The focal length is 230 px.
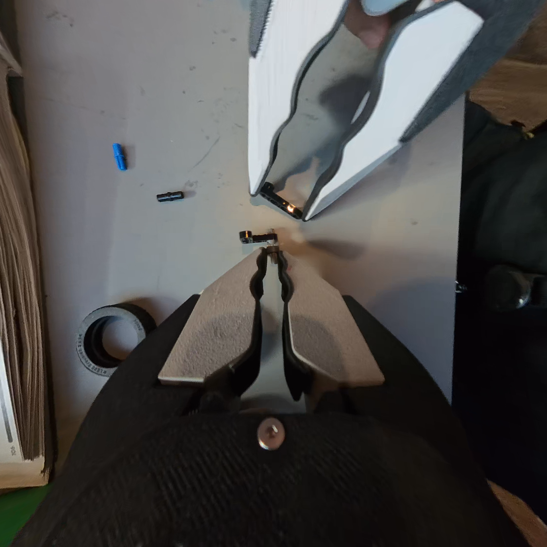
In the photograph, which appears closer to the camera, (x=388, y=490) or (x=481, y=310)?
(x=388, y=490)

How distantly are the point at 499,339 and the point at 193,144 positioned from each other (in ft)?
0.78

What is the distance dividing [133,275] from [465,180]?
279 mm

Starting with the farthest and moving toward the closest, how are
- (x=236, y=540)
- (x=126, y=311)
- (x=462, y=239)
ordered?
(x=462, y=239) > (x=126, y=311) > (x=236, y=540)

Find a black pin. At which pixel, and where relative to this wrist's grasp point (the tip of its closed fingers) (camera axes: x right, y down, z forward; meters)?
[170, 196], offset (-0.066, -0.035, -0.004)

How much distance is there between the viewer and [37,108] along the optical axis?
0.496ft

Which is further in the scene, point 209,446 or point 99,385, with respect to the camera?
point 99,385

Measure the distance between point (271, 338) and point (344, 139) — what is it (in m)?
0.12

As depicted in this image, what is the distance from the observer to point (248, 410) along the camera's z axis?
0.15 metres

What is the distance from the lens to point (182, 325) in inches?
3.19

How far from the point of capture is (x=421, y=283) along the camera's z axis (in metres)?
0.16

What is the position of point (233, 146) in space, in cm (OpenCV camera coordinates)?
(-2.7, -8.6, 15.5)

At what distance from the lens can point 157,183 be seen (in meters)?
0.15

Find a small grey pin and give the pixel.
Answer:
(273, 257)

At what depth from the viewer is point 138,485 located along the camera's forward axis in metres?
0.04

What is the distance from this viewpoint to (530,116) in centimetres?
87.1

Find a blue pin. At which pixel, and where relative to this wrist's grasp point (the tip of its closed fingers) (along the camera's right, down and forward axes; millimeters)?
(119,156), offset (-99, -60, -5)

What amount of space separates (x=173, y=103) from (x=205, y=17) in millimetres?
63

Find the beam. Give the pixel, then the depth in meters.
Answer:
[281,201], 0.147 meters

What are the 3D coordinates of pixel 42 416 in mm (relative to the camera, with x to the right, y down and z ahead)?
(-141, 87, 140)

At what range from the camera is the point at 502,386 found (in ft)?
0.48
